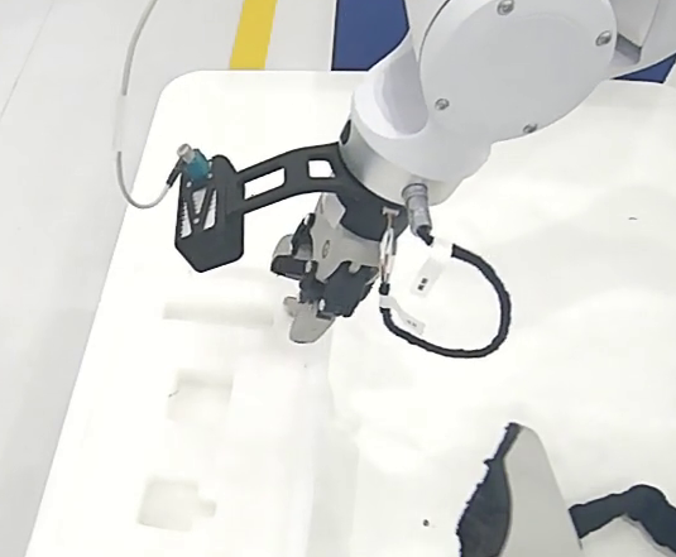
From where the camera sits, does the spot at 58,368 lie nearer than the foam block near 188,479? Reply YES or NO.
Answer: NO
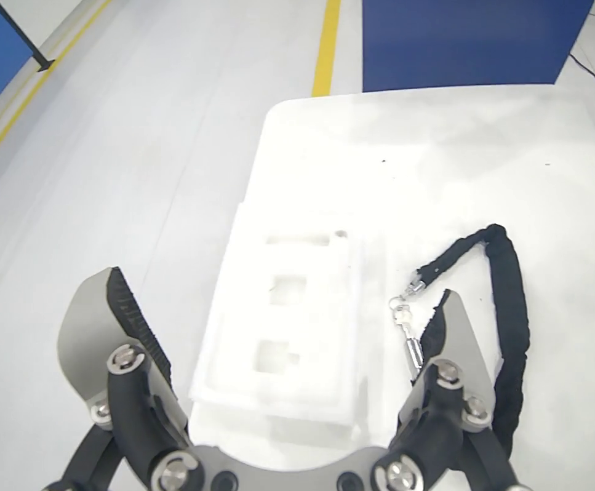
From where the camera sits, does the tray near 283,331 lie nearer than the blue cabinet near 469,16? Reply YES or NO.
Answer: YES
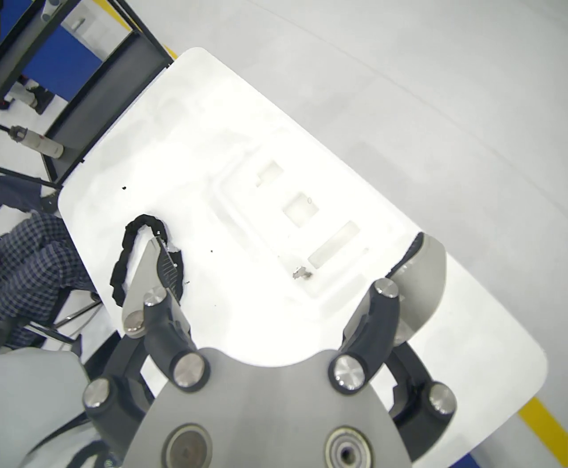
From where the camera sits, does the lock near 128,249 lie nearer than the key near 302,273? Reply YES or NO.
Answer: NO
